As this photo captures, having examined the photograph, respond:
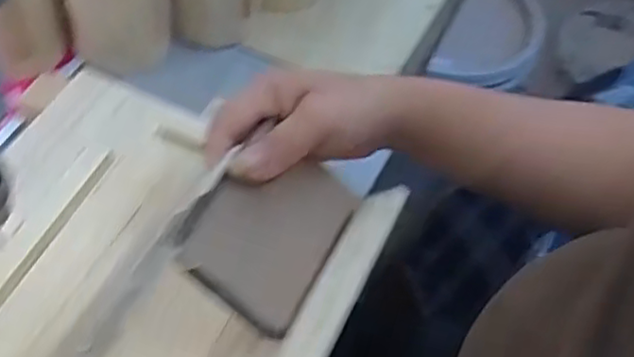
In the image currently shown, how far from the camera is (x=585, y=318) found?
9.14 inches

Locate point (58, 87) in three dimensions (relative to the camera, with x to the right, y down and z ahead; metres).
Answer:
(-0.197, -0.069, 0.498)

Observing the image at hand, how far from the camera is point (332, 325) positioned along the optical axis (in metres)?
0.325

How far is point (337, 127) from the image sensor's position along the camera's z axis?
1.151ft

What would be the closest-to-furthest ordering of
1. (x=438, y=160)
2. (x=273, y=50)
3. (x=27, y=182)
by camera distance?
(x=438, y=160), (x=27, y=182), (x=273, y=50)

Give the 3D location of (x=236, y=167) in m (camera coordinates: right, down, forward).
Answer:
(-0.041, -0.005, 0.332)

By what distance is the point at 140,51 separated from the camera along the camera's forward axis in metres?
0.544

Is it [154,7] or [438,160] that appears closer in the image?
[438,160]

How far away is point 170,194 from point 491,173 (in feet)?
0.672

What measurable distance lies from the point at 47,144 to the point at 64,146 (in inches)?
0.46

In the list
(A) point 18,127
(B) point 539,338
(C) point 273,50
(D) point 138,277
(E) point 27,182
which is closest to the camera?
(B) point 539,338

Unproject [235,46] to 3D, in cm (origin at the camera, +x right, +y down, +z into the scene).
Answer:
(-7.0, -11.0, 57.2)

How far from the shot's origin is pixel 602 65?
166.9cm

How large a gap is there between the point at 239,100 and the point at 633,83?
0.776 m

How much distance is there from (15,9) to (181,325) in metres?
0.296

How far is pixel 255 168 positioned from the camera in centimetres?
33.6

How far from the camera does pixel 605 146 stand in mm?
379

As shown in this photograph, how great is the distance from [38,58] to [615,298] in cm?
44.5

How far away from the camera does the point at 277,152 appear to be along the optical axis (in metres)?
0.340

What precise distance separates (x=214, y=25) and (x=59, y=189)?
0.199 metres

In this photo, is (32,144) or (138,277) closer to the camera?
(138,277)

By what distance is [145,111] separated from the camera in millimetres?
483

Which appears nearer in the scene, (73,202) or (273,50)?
(73,202)
